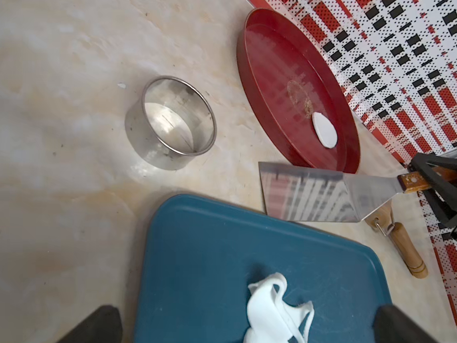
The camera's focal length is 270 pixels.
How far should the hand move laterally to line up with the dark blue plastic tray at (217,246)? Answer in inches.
Left 0.9 in

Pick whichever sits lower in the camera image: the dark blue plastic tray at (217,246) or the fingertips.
The fingertips

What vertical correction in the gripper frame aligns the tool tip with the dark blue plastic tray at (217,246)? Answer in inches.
Down 2.9 in

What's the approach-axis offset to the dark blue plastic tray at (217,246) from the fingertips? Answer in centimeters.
11.8 cm

